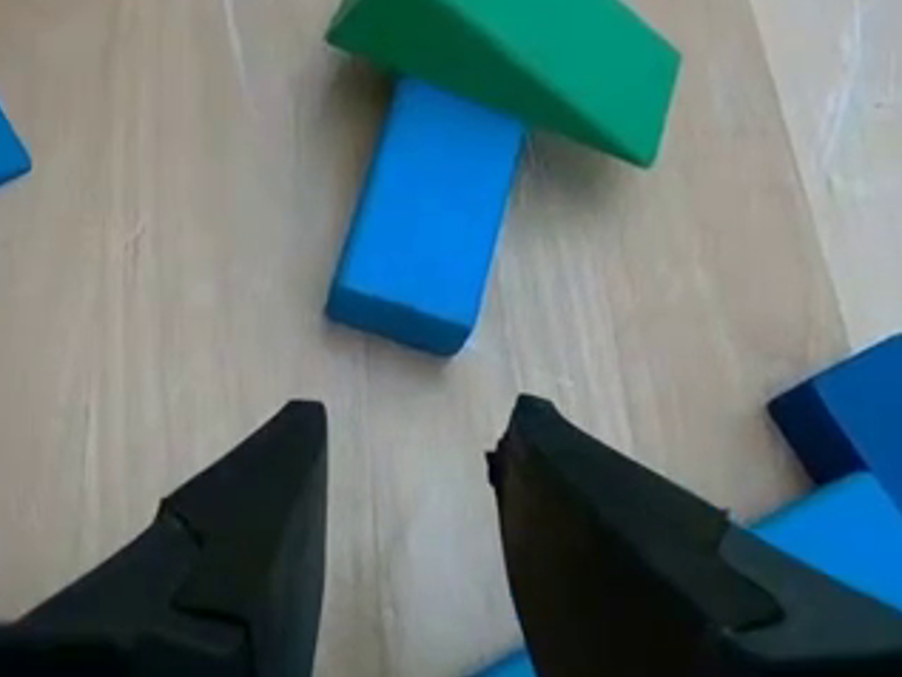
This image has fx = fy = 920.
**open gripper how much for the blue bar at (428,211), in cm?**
Roughly 2.4cm

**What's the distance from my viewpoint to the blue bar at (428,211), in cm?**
Roughly 15.9cm

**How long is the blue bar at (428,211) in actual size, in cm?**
Roughly 4.7cm

